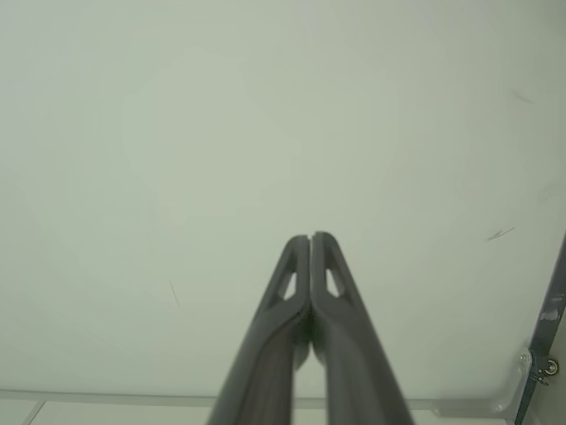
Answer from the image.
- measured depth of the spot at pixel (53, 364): 36 in
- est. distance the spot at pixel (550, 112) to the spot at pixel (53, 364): 45 in
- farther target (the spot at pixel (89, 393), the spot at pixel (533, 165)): the spot at pixel (89, 393)
